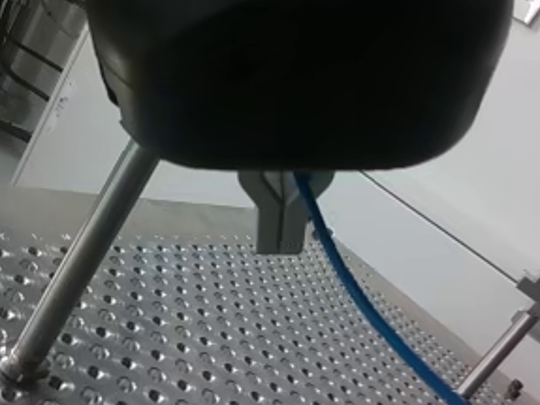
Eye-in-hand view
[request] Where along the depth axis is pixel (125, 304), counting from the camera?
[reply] 290 mm.
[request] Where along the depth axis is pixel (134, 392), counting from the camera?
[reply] 237 mm.
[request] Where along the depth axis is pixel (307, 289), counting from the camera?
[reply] 464 mm.
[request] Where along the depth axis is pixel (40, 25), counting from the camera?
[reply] 1862 mm.
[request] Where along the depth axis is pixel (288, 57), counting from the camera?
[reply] 75 mm.
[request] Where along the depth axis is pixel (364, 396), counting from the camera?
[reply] 358 mm.
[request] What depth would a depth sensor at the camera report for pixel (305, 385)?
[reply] 326 mm.
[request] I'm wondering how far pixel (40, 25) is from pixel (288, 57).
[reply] 2021 mm.
